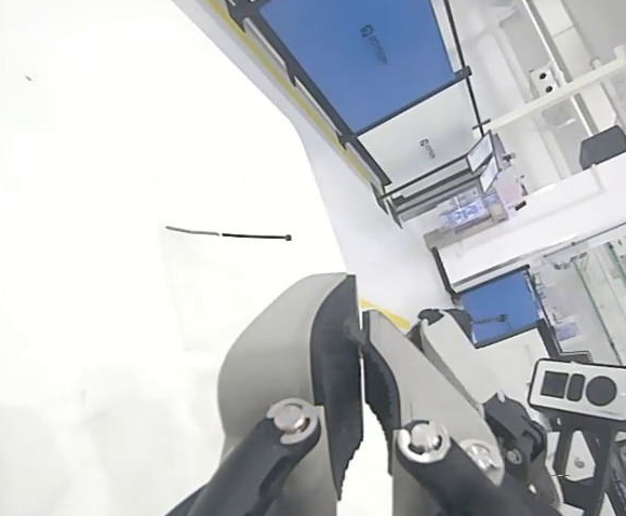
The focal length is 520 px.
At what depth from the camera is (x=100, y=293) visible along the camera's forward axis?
26.8cm

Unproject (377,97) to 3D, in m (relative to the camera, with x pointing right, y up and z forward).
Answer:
(0.418, 1.000, 3.189)

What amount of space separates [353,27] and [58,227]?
2761 millimetres

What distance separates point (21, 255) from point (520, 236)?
3.327 metres

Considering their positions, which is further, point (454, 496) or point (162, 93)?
point (162, 93)

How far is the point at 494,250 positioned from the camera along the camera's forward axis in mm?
3299

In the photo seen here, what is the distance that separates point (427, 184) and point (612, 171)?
4.237ft

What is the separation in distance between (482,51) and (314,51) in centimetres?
231.4

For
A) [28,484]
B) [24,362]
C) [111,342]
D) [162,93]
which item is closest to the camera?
[28,484]

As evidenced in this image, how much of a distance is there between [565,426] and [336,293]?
22.3cm

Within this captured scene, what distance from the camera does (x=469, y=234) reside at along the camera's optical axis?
3.565 m

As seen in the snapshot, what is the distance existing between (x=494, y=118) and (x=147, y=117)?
4.372 meters

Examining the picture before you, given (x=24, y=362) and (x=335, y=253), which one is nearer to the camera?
(x=24, y=362)

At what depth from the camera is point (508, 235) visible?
3.246m

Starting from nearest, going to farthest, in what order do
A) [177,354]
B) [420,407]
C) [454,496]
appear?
[454,496], [420,407], [177,354]

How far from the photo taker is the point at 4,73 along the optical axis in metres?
0.278

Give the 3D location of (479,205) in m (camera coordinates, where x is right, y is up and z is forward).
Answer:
(1.214, 0.377, 3.540)

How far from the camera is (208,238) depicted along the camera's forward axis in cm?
39.4

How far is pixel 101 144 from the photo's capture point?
0.324m

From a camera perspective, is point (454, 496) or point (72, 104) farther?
point (72, 104)

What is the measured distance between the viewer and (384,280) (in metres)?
3.026

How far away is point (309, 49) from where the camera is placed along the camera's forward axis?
2.794 m

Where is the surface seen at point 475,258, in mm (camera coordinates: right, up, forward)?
(1140, -6, 3382)
